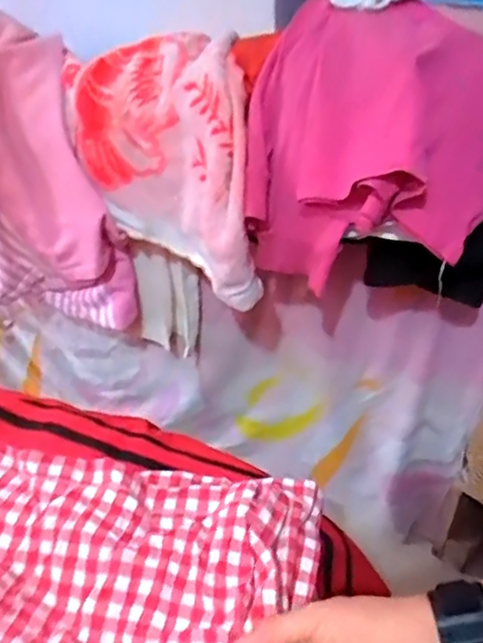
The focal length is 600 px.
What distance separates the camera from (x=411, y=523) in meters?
0.983

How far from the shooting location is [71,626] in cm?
42.1

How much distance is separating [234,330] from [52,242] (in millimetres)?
273

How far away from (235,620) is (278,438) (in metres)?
0.625

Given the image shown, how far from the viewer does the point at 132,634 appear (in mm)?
415

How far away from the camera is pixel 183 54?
67.7 centimetres

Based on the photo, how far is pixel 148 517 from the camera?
496 mm

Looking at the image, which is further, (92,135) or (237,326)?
(237,326)

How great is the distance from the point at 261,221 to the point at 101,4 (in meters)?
0.749

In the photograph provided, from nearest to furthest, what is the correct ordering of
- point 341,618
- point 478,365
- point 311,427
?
point 341,618
point 478,365
point 311,427

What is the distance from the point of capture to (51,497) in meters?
0.495

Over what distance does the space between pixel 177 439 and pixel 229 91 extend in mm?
345

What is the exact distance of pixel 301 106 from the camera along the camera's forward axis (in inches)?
22.29

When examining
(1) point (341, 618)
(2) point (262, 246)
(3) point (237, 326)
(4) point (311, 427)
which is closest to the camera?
(1) point (341, 618)

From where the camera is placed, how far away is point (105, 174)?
0.733m

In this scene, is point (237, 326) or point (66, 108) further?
point (237, 326)

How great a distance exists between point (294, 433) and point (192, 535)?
54.5cm

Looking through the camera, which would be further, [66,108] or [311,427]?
[311,427]

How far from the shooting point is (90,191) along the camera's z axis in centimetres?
73.4

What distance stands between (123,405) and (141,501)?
64.2 centimetres

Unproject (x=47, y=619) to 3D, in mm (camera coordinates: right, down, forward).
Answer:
(-138, 213, 423)

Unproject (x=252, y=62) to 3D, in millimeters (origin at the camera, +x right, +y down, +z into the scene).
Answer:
(12, -267, 635)

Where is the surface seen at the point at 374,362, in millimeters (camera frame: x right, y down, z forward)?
(195, 61, 856)
